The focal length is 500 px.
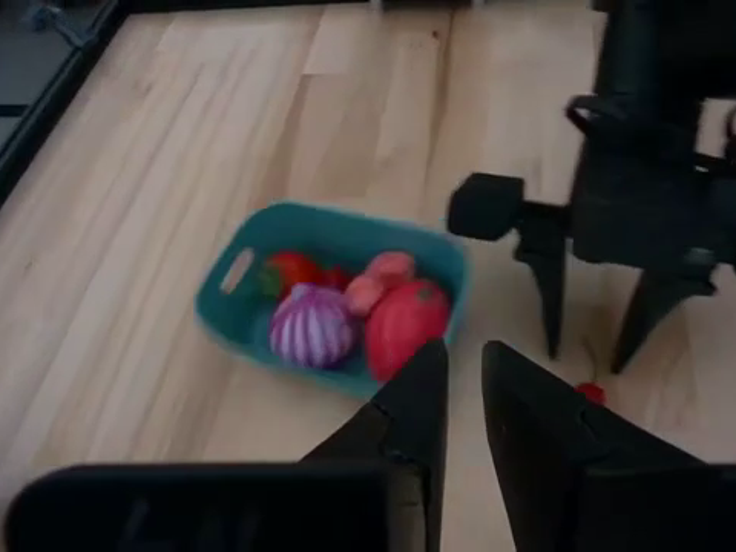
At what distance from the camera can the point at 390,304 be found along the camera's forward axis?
30.0 centimetres

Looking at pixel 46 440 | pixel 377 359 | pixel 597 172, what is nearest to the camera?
pixel 597 172

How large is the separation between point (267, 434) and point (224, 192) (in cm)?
21.9

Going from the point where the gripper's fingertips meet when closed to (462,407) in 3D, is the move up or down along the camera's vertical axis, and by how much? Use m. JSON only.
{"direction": "down", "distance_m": 0.061}

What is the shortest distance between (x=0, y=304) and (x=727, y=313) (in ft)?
1.765

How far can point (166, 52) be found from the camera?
1.889 ft

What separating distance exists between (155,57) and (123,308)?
32.4 centimetres

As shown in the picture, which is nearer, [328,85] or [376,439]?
[376,439]

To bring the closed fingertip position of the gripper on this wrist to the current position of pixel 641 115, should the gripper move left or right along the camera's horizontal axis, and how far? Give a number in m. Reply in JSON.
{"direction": "right", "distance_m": 0.108}

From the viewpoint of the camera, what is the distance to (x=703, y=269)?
9.15 inches

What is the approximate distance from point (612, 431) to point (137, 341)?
1.228ft

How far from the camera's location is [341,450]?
0.202 ft

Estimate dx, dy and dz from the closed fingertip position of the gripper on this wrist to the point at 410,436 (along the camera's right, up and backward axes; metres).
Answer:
(-0.016, 0.000, 0.044)

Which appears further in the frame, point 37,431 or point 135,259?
point 135,259

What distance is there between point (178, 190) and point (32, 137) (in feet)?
0.624

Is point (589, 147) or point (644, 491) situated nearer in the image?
point (644, 491)

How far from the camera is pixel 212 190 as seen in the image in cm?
44.6

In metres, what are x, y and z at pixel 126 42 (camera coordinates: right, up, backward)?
(-0.276, 0.270, -0.601)

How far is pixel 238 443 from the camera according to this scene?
0.322 meters

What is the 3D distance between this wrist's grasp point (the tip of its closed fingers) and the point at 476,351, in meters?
0.220

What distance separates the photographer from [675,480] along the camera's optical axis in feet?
0.124

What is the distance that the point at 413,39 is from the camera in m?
0.505

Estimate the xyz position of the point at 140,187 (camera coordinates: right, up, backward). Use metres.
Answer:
(-0.202, 0.079, -0.466)

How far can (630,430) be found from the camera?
0.062 m

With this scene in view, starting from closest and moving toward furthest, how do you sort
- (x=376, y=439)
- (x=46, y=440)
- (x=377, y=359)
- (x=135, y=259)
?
(x=376, y=439)
(x=377, y=359)
(x=46, y=440)
(x=135, y=259)

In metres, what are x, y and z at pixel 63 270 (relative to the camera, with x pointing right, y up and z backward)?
(-0.246, 0.004, -0.429)

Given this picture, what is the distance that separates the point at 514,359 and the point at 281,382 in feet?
0.872
